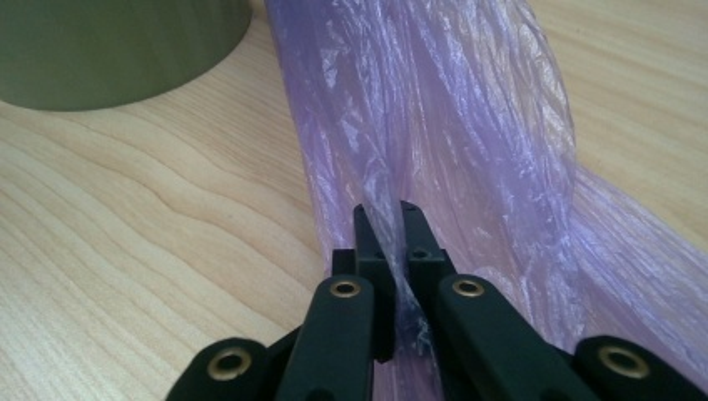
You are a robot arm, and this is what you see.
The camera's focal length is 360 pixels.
The actual distance between pixel (662, 283) and pixel (161, 299) is close to 17 centimetres.
In the depth comparison of pixel (161, 299) and pixel (665, 340), the closer one is pixel (665, 340).
Given pixel (111, 301) and pixel (146, 74), the farther one from the lens is pixel (146, 74).
Pixel (570, 284) sits 11 centimetres from the camera.
The distance between the lens and pixel (662, 283) is 12 centimetres.
The Euclidean distance from pixel (20, 361) to pixel (665, 340) measures 20 centimetres.
From the viewpoint of this photo, pixel (20, 361) is 12 centimetres away.
